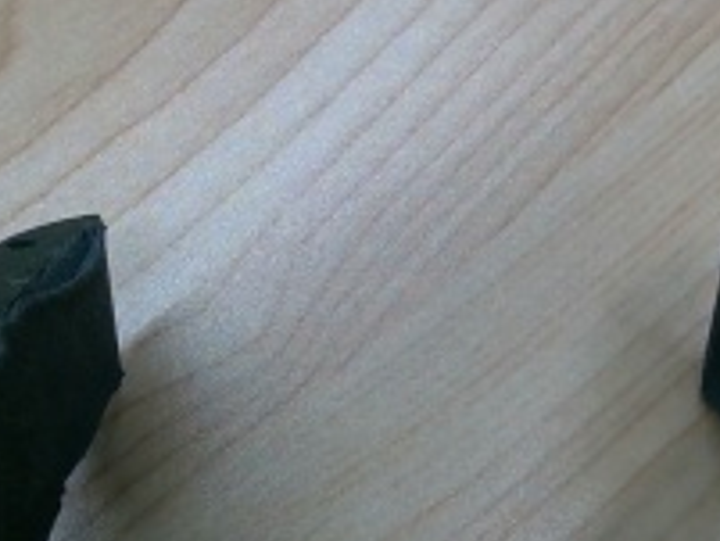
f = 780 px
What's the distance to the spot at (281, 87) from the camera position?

It's roughly 12.0 centimetres from the lens.

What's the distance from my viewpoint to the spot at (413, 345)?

Close to 10.3 centimetres.

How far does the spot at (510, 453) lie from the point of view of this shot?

It's roughly 9.7 centimetres from the lens.

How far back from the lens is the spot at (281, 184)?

11.3 centimetres.

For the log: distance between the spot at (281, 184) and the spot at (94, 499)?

It comes to 4.9 centimetres.

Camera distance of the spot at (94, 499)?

It's roughly 9.4 centimetres from the lens.

